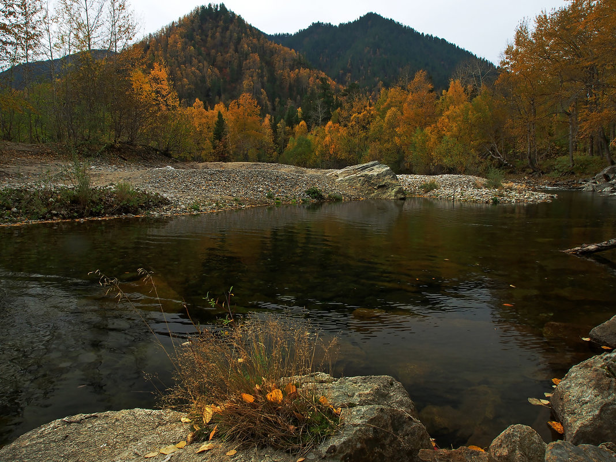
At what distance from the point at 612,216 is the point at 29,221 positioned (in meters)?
23.9

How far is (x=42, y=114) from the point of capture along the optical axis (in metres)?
24.5

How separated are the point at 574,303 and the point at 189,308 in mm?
6453

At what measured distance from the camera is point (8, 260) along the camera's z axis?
8.23 meters

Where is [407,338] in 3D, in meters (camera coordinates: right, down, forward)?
(1.34, 1.45, 4.81)

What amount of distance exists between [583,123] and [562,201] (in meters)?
7.19

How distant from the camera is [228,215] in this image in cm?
1719

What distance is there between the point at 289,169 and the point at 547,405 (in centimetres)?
3365

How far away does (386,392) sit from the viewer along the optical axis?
118 inches

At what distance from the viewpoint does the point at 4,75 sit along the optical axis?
21188 millimetres

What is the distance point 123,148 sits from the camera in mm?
27016

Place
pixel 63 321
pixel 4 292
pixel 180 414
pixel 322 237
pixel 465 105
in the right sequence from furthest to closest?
pixel 465 105 → pixel 322 237 → pixel 4 292 → pixel 63 321 → pixel 180 414

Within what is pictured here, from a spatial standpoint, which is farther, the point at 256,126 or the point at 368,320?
the point at 256,126

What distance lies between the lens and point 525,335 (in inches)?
194

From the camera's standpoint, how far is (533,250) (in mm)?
10016

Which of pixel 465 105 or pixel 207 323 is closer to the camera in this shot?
pixel 207 323

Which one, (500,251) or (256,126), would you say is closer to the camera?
(500,251)

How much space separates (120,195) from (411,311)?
47.9 feet

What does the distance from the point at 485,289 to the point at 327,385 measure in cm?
504

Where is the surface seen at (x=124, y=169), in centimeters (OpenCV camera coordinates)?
(-1194, -401, 2328)

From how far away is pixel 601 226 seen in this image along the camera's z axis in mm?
13422

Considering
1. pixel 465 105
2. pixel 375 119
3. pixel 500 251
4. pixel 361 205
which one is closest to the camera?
pixel 500 251

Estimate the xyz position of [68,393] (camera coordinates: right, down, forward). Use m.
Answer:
(-2.41, 1.63, 3.59)
